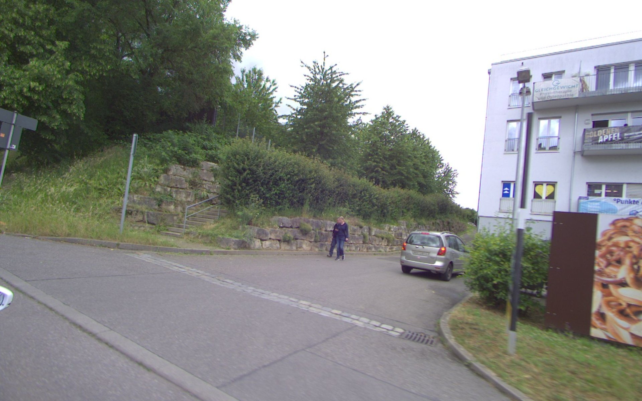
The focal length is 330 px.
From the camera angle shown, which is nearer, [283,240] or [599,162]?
[283,240]

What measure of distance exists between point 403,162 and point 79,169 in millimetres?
29155

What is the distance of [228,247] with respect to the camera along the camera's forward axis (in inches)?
408

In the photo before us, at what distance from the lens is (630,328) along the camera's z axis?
5466 mm

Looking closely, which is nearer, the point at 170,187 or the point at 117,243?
the point at 117,243

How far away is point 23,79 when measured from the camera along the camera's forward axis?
461 inches

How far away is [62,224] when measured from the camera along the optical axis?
8569 millimetres

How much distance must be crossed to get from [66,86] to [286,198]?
9506mm

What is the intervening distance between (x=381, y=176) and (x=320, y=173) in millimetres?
20747

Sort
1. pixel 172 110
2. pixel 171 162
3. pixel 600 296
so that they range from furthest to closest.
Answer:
pixel 172 110 > pixel 171 162 > pixel 600 296

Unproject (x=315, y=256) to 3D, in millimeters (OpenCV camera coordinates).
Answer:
(-268, 1843, 13347)

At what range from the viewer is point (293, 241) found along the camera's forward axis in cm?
1305

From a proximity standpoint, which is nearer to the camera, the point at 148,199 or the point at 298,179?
the point at 148,199

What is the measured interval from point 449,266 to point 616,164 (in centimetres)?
1838

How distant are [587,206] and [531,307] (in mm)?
17985

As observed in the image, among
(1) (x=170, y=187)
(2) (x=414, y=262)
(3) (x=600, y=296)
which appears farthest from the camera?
(1) (x=170, y=187)

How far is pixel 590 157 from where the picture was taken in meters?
22.1

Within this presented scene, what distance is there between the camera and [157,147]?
48.0ft

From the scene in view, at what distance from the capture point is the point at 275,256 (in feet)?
37.8

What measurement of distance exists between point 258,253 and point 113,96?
12253mm

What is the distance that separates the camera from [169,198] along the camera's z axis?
12.9 metres

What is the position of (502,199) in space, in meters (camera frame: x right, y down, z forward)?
(13.62, -0.74, 24.92)

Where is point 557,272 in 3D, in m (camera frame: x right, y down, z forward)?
(4.32, 1.12, 6.08)
